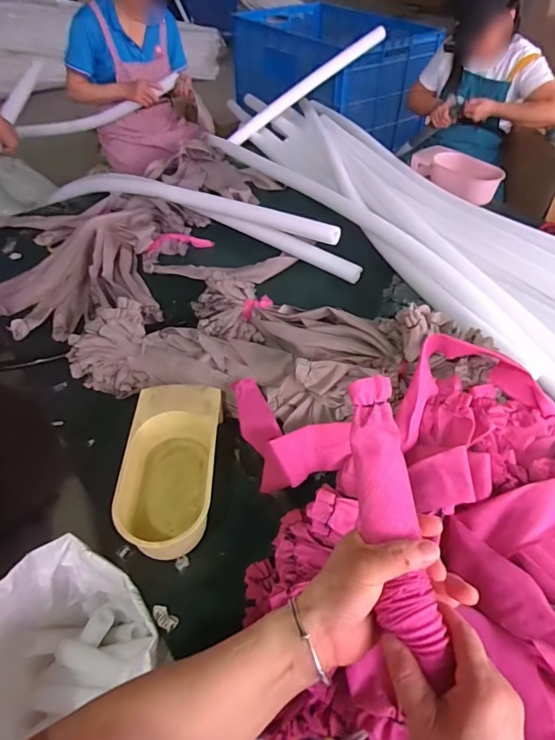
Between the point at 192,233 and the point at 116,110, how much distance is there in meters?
0.62

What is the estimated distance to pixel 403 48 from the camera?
194.0 cm

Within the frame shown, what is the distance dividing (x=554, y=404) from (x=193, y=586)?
0.62 meters

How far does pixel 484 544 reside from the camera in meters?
0.58

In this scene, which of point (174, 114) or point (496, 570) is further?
point (174, 114)

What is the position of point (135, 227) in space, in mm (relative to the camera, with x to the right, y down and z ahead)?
(-344, -344, 1127)

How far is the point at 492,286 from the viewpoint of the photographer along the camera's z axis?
2.905ft

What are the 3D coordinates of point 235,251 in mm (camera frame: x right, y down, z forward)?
(-111, -312, 1229)

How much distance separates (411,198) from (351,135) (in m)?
0.47

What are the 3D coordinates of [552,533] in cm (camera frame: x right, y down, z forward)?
(34.5, 20.4, 58.4)

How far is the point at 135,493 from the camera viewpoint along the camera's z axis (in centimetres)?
71.5

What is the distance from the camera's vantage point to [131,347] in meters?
0.87

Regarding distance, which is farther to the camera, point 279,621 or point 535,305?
point 535,305

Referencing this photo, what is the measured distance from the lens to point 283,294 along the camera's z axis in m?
1.09

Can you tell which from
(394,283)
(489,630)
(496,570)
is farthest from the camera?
(394,283)

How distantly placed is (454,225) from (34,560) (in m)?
1.07

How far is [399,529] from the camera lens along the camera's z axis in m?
0.36

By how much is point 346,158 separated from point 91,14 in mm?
915

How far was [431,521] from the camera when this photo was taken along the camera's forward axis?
0.39 metres

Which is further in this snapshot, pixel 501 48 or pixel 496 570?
pixel 501 48

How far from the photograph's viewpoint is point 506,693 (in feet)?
0.99

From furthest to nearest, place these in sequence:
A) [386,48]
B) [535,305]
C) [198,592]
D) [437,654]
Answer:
1. [386,48]
2. [535,305]
3. [198,592]
4. [437,654]

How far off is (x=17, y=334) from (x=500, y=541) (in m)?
0.91
